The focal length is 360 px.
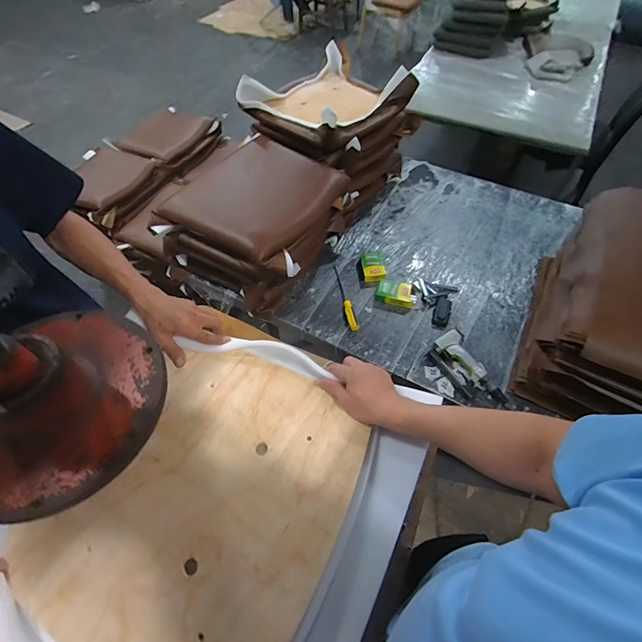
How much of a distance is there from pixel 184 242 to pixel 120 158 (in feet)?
4.072

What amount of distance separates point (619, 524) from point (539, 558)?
2.19 inches

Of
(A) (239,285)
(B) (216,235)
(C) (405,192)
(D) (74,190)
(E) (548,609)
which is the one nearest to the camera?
(E) (548,609)

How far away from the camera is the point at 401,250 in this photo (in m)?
1.335

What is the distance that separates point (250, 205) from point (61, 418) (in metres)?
1.202

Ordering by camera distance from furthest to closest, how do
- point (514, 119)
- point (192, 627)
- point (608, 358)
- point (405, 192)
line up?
point (514, 119)
point (405, 192)
point (608, 358)
point (192, 627)

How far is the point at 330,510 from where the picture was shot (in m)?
0.504

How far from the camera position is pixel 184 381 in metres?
0.622

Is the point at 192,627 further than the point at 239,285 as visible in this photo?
No

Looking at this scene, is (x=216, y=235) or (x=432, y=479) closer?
(x=216, y=235)

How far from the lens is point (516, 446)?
1.437 feet

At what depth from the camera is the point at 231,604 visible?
1.459 feet

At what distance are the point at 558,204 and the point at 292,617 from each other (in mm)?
1559

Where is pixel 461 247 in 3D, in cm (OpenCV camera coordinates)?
(52.3, -27.4, 132.8)

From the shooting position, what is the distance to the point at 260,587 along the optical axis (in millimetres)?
453

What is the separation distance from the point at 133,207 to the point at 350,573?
198.8 cm

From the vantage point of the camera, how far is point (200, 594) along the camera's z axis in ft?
1.477

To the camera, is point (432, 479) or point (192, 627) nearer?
point (192, 627)

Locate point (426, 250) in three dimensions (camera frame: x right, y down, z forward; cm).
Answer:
(39.6, -26.4, 133.4)

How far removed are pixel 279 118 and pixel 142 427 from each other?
1293 mm

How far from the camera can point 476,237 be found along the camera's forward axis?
4.403 ft

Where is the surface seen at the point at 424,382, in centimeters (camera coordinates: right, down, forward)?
(30.5, 18.0, 105.0)

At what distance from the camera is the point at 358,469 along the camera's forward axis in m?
0.539
